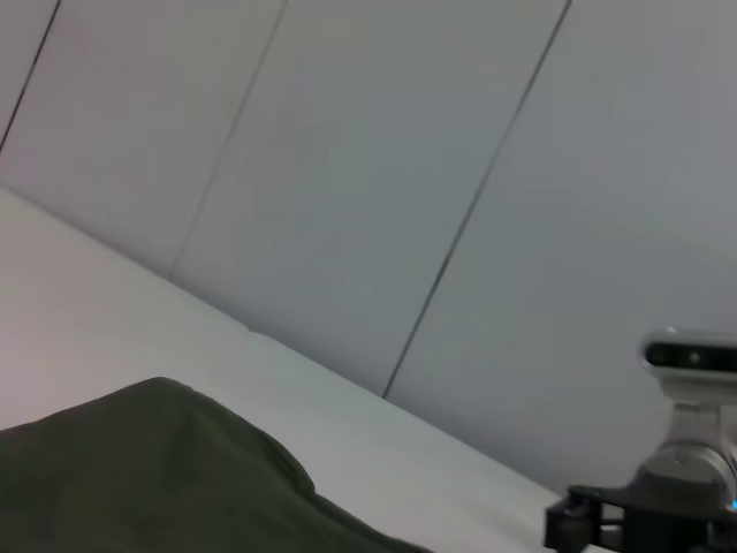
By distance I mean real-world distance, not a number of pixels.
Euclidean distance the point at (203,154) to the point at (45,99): 305 mm
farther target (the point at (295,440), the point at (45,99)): the point at (45,99)
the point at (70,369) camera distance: 560 mm
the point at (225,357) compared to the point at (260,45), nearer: the point at (225,357)
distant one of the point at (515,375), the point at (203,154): the point at (203,154)
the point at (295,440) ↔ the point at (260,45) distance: 615 mm
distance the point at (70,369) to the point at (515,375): 518 mm
